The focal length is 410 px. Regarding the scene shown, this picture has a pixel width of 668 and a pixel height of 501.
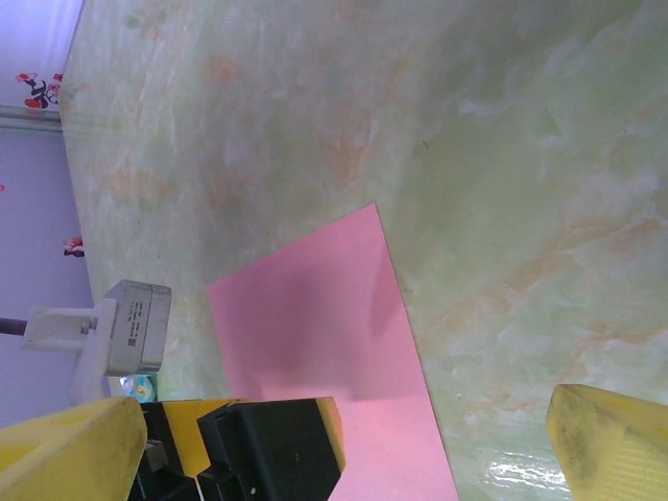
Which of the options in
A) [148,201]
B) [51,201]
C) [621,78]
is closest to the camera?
[621,78]

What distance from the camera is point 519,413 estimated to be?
15.7 centimetres

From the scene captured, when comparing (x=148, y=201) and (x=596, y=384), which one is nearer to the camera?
(x=596, y=384)

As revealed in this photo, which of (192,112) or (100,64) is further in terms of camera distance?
(100,64)

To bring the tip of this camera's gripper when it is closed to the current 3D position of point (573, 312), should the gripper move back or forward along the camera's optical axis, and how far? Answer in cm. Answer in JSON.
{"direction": "forward", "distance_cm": 4.6}

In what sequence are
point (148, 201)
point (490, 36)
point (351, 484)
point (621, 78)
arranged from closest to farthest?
point (621, 78)
point (490, 36)
point (351, 484)
point (148, 201)

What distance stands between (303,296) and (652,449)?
0.196 metres

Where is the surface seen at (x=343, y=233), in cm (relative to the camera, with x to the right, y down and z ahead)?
(0.4, -0.9, 21.6)

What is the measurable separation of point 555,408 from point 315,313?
16.1 cm

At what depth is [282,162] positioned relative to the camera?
0.247 m

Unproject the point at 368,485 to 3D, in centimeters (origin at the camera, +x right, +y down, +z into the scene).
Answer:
(1.8, 13.0, 22.3)

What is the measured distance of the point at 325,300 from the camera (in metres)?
0.232

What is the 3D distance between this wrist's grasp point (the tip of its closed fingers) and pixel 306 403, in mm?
92

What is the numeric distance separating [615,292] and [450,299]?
61 mm

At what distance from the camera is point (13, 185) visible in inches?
26.50

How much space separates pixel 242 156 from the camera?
278 millimetres

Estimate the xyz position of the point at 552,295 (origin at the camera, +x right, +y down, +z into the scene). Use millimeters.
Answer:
(77, 16, 144)

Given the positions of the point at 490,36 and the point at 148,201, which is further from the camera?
the point at 148,201

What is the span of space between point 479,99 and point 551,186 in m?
0.043

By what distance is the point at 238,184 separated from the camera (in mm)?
285

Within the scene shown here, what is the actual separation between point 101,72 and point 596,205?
544 millimetres

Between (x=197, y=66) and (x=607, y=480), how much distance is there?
0.339 metres

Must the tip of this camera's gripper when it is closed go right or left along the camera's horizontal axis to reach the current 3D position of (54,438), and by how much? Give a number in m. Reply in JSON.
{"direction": "left", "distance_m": 0.052}

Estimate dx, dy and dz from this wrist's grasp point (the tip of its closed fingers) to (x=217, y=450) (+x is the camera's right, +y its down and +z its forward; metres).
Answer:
(-0.049, 0.042, 0.066)

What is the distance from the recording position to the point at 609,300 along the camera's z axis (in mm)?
131

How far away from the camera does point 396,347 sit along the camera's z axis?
0.650 feet

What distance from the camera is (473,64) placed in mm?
155
